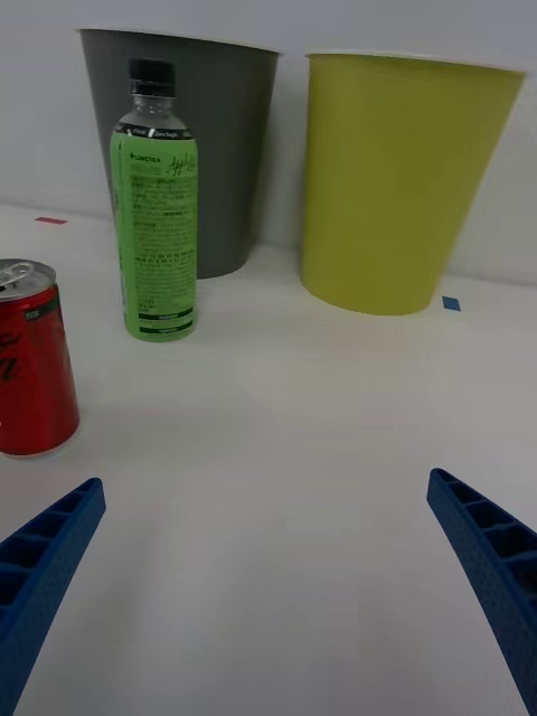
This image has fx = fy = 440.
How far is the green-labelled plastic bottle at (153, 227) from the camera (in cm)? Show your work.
Actual size ≈ 20.3 cm
Opposite edges: (153, 59), (153, 340)
Apparent size = 340 - 59 = 281 px
Depth = focal length · actual size / apparent size = 440 · 20.3 / 281 = 31.8 cm
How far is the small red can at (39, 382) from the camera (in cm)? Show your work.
Actual size ≈ 10.8 cm
Opposite edges: (39, 263), (39, 452)
Apparent size = 452 - 263 = 189 px
Depth = focal length · actual size / apparent size = 440 · 10.8 / 189 = 25.1 cm
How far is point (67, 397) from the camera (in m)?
0.256
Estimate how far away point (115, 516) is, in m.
0.230
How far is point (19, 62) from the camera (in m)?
0.574
